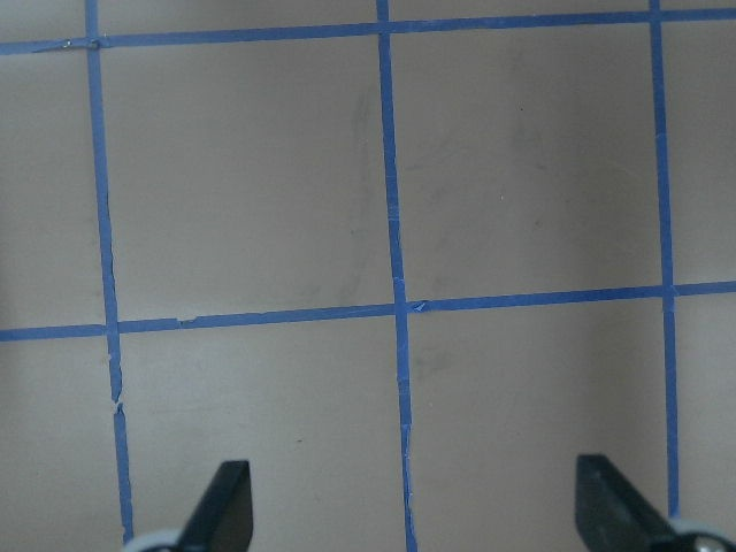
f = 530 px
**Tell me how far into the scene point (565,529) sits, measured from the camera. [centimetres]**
47

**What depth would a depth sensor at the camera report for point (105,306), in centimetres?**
44

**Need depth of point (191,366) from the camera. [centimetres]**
45

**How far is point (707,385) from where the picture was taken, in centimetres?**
47

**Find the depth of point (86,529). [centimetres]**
45

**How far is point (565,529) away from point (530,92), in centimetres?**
38

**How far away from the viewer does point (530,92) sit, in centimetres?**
45

